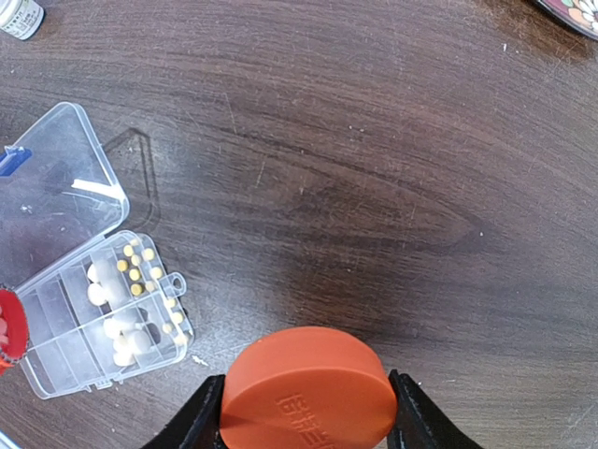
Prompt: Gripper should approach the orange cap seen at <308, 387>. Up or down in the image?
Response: Up.

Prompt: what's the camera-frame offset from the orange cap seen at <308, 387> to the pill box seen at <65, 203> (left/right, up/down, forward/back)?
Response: 13.5 cm to the left / 5.1 cm up / 7.4 cm forward.

